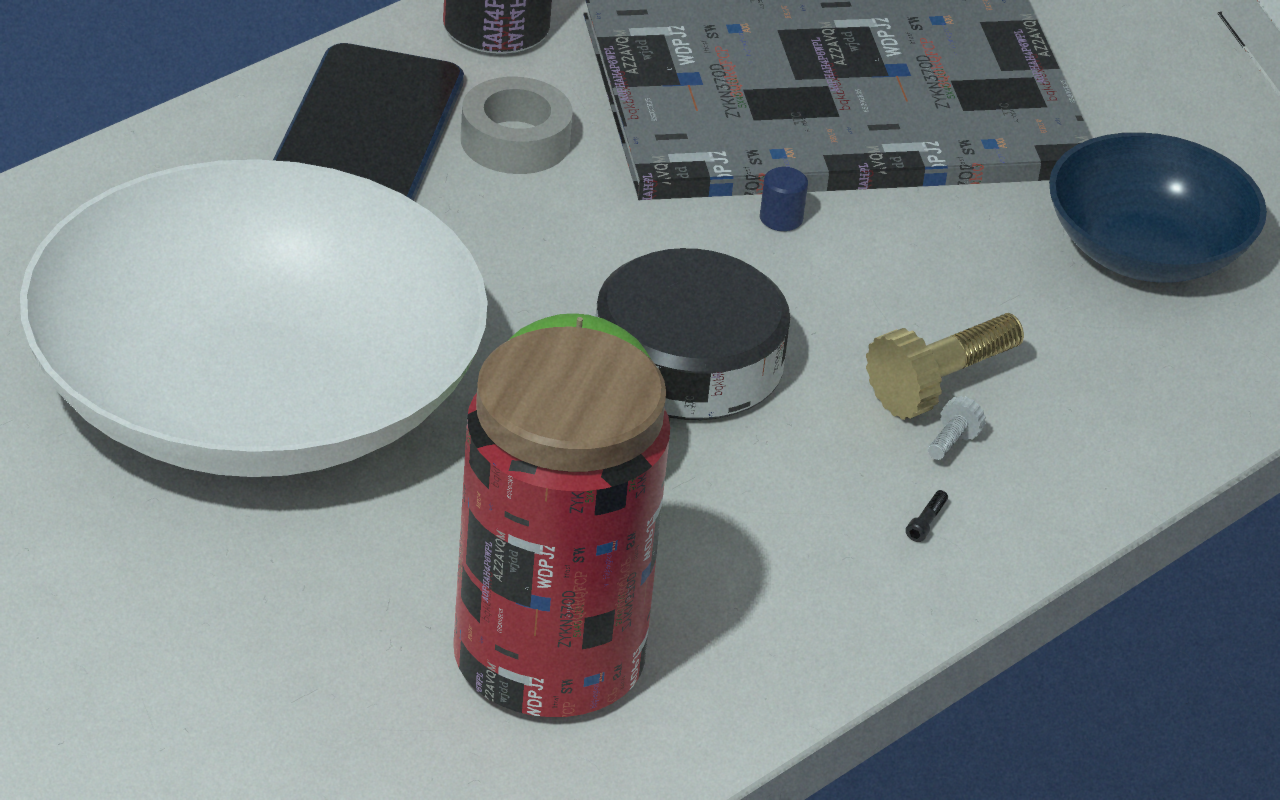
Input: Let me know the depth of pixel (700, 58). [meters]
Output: Approximately 1.75m.
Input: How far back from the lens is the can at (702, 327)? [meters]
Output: Approximately 1.55m.
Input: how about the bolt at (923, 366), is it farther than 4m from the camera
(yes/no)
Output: No.
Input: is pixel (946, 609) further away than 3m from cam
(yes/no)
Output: No.
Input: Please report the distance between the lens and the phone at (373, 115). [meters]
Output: Approximately 1.70m.
